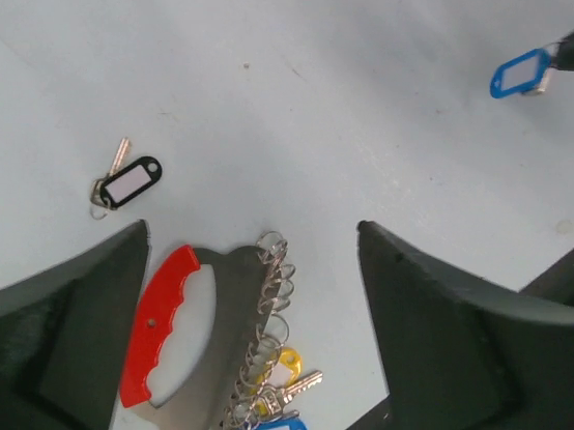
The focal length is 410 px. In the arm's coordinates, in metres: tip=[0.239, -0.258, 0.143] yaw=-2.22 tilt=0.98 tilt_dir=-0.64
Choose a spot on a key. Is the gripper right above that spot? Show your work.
Key: at (275, 398)
Spot straight below the gripper: (257, 229)
Offset right in the picture: about 0.011 m
Offset up in the picture: about -0.114 m
Picture right, in the arm's axes = (cos(yaw), sin(yaw)) = (cos(-2.22), sin(-2.22)) = (-0.605, -0.797)
Picture up, in the arm's axes = (-sin(yaw), cos(yaw)) = (0.797, -0.605)
Move = offset right * picture right + offset up * picture up = 0.011 * (-0.605, -0.797) + (-0.114) * (0.797, -0.605) = (-0.098, 0.060) m
New position = tip + move = (0.239, -0.258) + (-0.098, 0.060) = (0.141, -0.198) m
Length of the move = sqrt((-0.098)^2 + 0.060^2) = 0.115 m
Lined up (within 0.02 m)? 0.115 >= 0.02, so no
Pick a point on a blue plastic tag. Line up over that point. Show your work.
Blue plastic tag: at (520, 75)
Spot straight below the gripper: (257, 229)
Offset right in the picture: about 0.149 m
Offset up in the picture: about 0.085 m
Picture right, in the arm's axes = (cos(yaw), sin(yaw)) = (cos(-2.22), sin(-2.22)) = (-0.605, -0.797)
Picture up, in the arm's axes = (-sin(yaw), cos(yaw)) = (0.797, -0.605)
Move = offset right * picture right + offset up * picture up = 0.149 * (-0.605, -0.797) + 0.085 * (0.797, -0.605) = (-0.022, -0.170) m
New position = tip + move = (0.239, -0.258) + (-0.022, -0.170) = (0.217, -0.428) m
Length of the move = sqrt((-0.022)^2 + (-0.170)^2) = 0.171 m
Lined up already (within 0.02 m)? 0.171 >= 0.02, so no
